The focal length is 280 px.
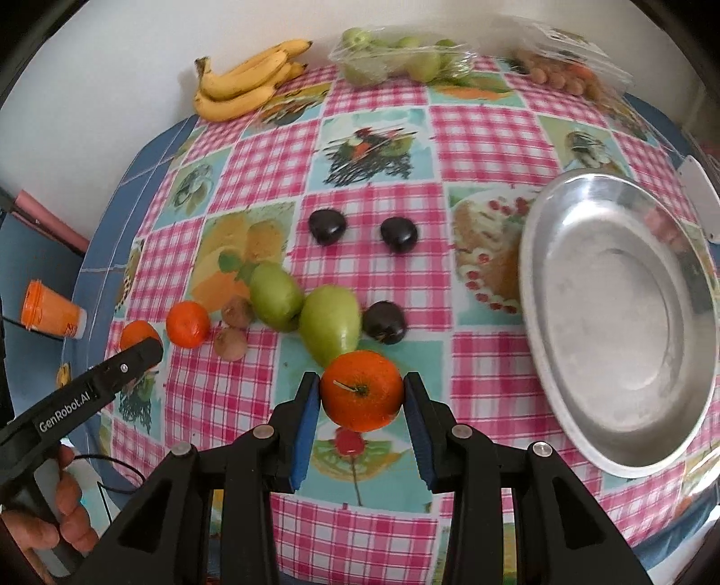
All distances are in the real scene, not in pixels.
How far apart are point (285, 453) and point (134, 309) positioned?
1.039 feet

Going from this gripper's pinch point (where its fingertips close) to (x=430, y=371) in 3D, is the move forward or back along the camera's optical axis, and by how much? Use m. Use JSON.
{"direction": "forward", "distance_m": 0.034}

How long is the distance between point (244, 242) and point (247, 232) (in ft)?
0.034

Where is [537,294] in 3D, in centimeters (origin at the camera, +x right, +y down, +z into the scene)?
(10.9, -0.9, 14.3)

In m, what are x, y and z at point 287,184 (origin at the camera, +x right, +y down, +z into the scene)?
(-0.068, -0.120, 0.241)

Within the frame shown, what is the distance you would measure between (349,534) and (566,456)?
0.151m

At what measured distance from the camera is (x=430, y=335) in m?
0.170

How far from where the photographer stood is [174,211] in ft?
0.937

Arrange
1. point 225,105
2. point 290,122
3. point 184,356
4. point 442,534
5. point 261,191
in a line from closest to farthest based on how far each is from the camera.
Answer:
point 442,534, point 184,356, point 261,191, point 290,122, point 225,105

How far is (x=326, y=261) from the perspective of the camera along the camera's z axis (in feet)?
0.672

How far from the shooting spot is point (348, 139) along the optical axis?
24.2 cm

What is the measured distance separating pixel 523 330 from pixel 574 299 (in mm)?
50

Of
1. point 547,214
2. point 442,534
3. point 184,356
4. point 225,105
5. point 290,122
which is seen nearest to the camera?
point 442,534

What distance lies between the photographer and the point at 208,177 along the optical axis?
0.286 meters

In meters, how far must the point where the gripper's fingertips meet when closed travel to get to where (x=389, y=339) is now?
0.040

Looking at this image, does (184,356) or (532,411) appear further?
(184,356)

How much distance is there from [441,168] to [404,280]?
0.357 feet

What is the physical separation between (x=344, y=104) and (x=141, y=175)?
1.459 feet

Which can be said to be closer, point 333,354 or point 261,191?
point 333,354

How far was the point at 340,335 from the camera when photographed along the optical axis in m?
0.152

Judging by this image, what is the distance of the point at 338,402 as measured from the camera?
0.349ft

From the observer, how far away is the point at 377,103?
0.249m

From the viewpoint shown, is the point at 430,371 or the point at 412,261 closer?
the point at 430,371

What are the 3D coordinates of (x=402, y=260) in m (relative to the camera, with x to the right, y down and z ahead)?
(0.030, -0.034, 0.191)

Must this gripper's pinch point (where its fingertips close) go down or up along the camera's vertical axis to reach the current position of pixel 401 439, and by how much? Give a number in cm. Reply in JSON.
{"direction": "down", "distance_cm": 4.3}

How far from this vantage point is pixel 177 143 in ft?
1.219

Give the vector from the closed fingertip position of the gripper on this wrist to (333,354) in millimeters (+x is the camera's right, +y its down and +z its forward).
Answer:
(-15, -11, 24)
